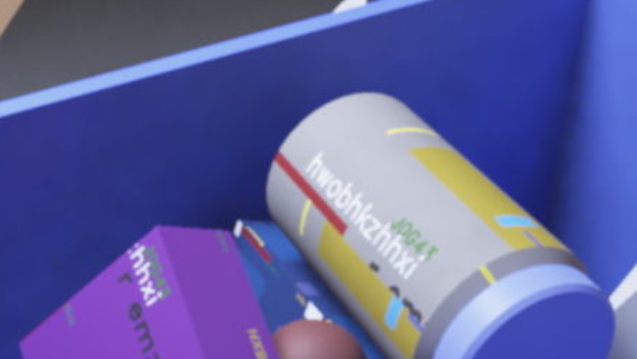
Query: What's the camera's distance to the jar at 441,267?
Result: Around 41.6 cm.
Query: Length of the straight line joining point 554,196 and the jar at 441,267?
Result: Best guess: 27.4 cm.
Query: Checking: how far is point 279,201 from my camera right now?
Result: Roughly 49.3 cm.
